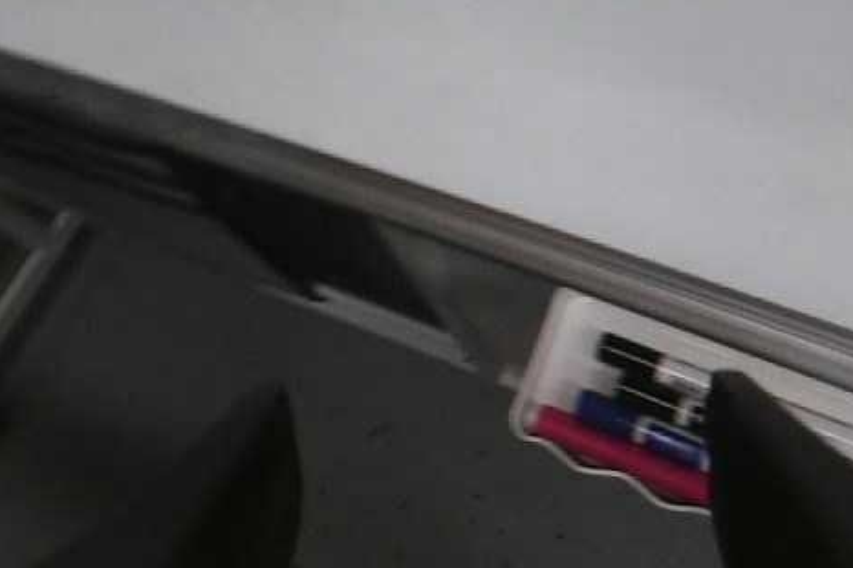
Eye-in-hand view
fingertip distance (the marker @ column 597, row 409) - 0.33 m
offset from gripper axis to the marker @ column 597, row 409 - right: 0.05 m and down: 0.18 m
